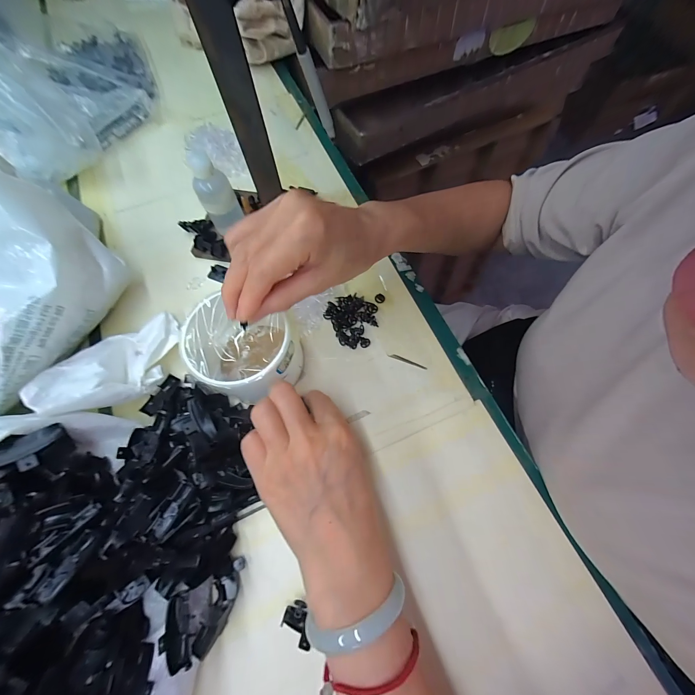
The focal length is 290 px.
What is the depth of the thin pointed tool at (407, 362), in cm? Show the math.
Opposite edges: (389, 355), (426, 368)
Actual size parallel to the image plane ~ 4.0 cm
Apparent size = sqrt((426 - 389)**2 + (368 - 355)**2) = 39 px
Distance = focal length * actual size / apparent size = 290 * 4.0 / 39 = 29.7 cm
